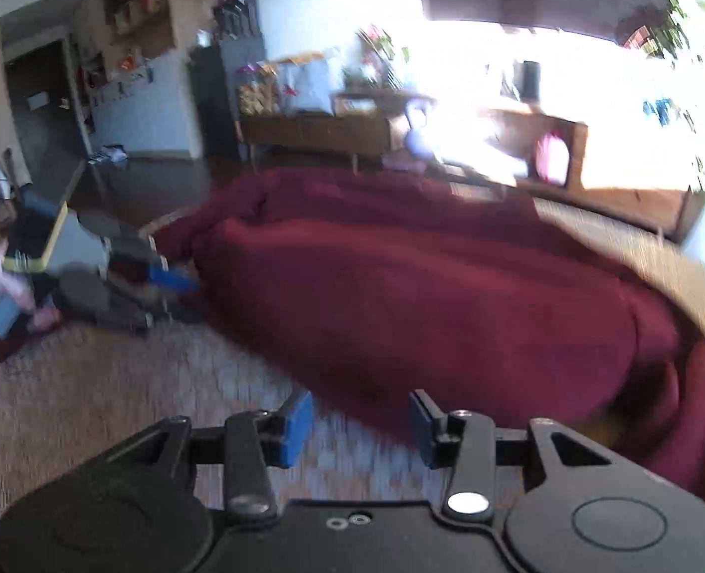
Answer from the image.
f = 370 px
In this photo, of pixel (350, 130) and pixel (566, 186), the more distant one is pixel (350, 130).
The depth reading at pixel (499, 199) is 0.45 metres.
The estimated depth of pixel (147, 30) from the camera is 2.49 metres.
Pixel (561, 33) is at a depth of 1.17 metres.
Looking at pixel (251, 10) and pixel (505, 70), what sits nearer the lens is pixel (505, 70).
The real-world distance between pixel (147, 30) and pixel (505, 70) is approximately 3.19 metres.
